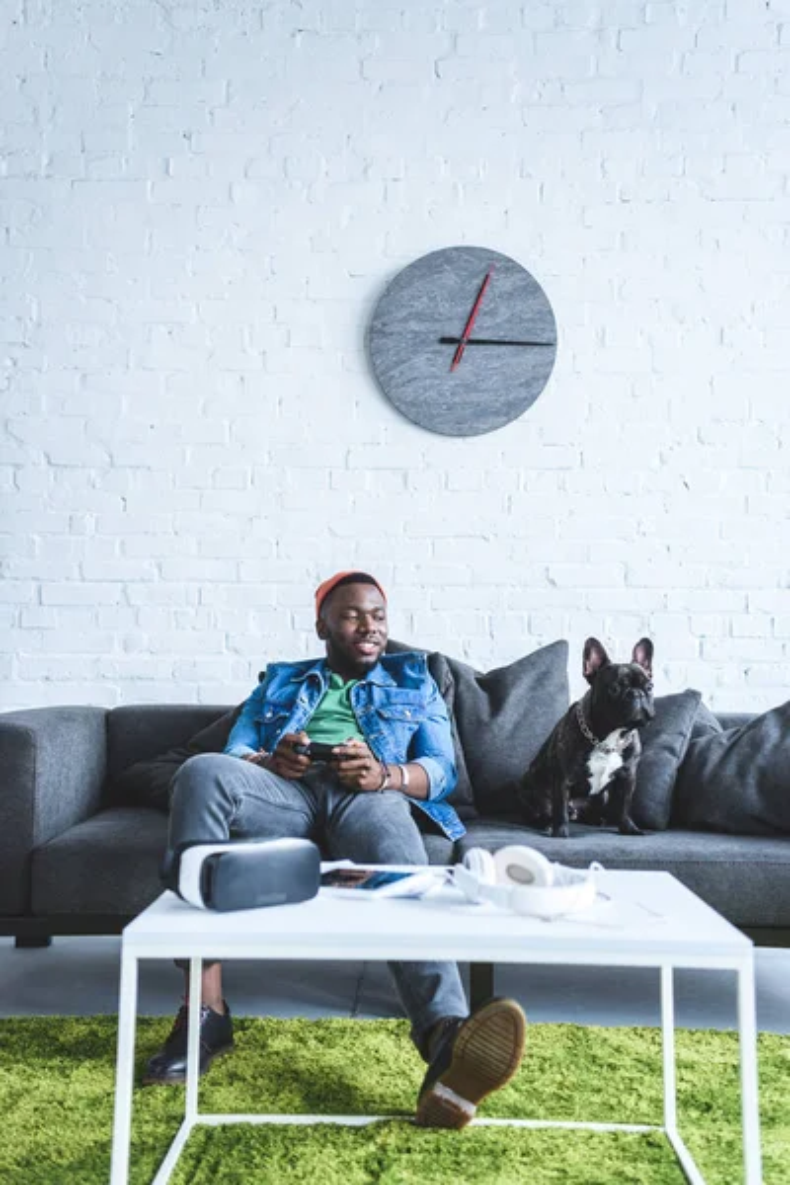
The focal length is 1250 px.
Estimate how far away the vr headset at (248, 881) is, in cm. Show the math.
Endpoints: (176, 884), (320, 869)
True span ~ 18.6 cm
Span in pixels = sqrt((320 - 176)**2 + (884 - 869)**2) = 145 px
Depth = focal length * true span / span in pixels = 1250 * 18.6 / 145 = 160.3 cm
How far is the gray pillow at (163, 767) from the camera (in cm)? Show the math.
Endpoints: (112, 790), (234, 723)
True span ~ 35.4 cm
Span in pixels = sqrt((234 - 112)**2 + (790 - 723)**2) = 139 px
Depth = focal length * true span / span in pixels = 1250 * 35.4 / 139 = 318.3 cm
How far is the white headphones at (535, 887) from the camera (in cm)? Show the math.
Endpoints: (454, 867), (592, 905)
True span ~ 19.1 cm
Span in pixels = sqrt((592 - 454)**2 + (905 - 867)**2) = 143 px
Depth = focal length * true span / span in pixels = 1250 * 19.1 / 143 = 167.0 cm
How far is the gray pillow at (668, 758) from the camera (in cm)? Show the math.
Endpoints: (684, 690), (643, 829)
True span ~ 35.3 cm
Span in pixels = sqrt((684 - 643)**2 + (829 - 690)**2) = 145 px
Depth = focal length * true span / span in pixels = 1250 * 35.3 / 145 = 304.3 cm
